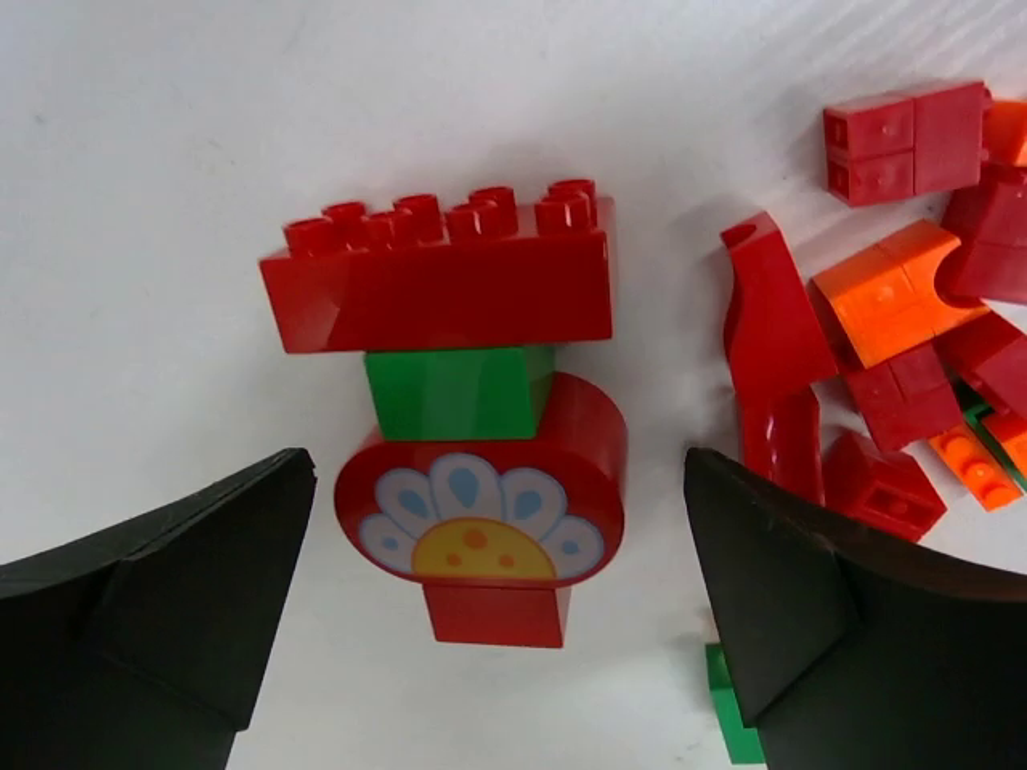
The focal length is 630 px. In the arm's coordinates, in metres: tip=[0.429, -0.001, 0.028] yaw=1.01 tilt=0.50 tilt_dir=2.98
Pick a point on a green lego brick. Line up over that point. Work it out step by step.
Green lego brick: pixel (472, 393)
Where the gripper would land: (493, 462)
Offset right in the image ~ 0.002 m
Offset up in the image ~ 0.027 m
Image right, in the arm's axes = (cos(yaw), sin(yaw)) = (cos(1.01), sin(1.01)) = (0.532, 0.847)
Image up, in the arm's axes = (-sin(yaw), cos(yaw)) = (-0.847, 0.532)
Move = offset right * image right + offset up * image up = 0.002 * (0.532, 0.847) + 0.027 * (-0.847, 0.532) = (-0.022, 0.016) m
New position = tip + move = (0.429, -0.001) + (-0.022, 0.016) = (0.407, 0.015) m
Distance to move = sqrt((-0.022)**2 + 0.016**2) = 0.027 m
Lined up before moving (within 0.02 m)? 0.027 >= 0.02, so no
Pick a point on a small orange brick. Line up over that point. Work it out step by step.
Small orange brick: pixel (957, 445)
Where the gripper would land: (493, 462)
Offset right in the image ~ 0.097 m
Offset up in the image ~ 0.013 m
Image right, in the arm's axes = (cos(yaw), sin(yaw)) = (cos(1.01), sin(1.01)) = (0.532, 0.847)
Image up, in the arm's axes = (-sin(yaw), cos(yaw)) = (-0.847, 0.532)
Move = offset right * image right + offset up * image up = 0.097 * (0.532, 0.847) + 0.013 * (-0.847, 0.532) = (0.041, 0.089) m
New position = tip + move = (0.429, -0.001) + (0.041, 0.089) = (0.470, 0.088) m
Distance to move = sqrt(0.041**2 + 0.089**2) = 0.098 m
Lined up before moving (within 0.02 m)? 0.098 >= 0.02, so no
